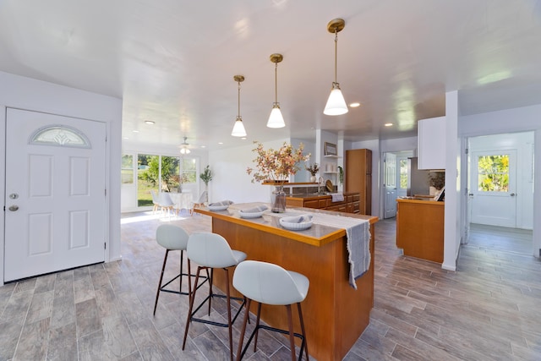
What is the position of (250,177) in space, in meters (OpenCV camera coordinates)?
(-0.75, -0.13, 8.42)

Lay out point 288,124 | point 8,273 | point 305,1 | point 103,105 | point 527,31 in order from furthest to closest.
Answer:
point 288,124
point 103,105
point 8,273
point 527,31
point 305,1

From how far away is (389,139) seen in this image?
6.75m

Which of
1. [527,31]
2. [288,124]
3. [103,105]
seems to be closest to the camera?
[527,31]

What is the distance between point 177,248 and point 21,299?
1.82 metres

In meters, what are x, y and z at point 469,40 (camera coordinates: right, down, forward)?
(1.72, -1.21, 1.93)

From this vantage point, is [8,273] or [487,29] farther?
[8,273]

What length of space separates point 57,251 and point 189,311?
2.52m

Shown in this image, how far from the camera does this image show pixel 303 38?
1.92 m

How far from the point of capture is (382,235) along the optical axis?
16.4 ft

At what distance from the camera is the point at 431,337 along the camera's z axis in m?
1.82

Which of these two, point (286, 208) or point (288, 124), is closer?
point (286, 208)

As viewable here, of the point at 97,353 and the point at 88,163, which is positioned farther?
the point at 88,163

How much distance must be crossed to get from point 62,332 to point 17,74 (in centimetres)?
295

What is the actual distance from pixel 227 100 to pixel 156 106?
1311 millimetres

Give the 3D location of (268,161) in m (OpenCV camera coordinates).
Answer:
(-0.02, -0.18, 2.12)

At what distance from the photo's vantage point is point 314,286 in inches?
63.2

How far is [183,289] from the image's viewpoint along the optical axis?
2.60 meters

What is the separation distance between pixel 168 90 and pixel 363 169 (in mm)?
5446

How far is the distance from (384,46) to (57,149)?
4064mm

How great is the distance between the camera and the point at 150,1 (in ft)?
4.98

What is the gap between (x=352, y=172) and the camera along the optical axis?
6.82m

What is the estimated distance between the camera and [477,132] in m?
4.12
